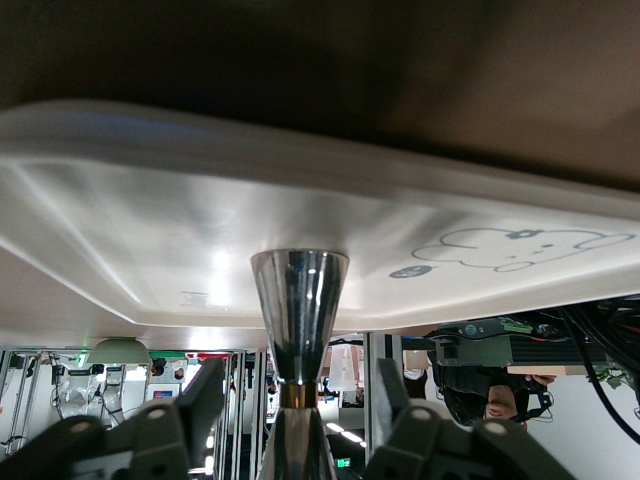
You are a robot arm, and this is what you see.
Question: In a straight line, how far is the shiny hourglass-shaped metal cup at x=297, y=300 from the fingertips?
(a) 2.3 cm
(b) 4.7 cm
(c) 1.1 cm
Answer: (b) 4.7 cm

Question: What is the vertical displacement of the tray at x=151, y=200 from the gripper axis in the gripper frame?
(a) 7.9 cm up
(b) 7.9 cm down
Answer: (a) 7.9 cm up

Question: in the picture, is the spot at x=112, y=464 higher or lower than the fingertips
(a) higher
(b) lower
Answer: (b) lower

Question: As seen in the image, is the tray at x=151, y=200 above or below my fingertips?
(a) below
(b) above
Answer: (b) above

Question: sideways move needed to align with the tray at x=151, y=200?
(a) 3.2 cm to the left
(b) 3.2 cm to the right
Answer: (a) 3.2 cm to the left

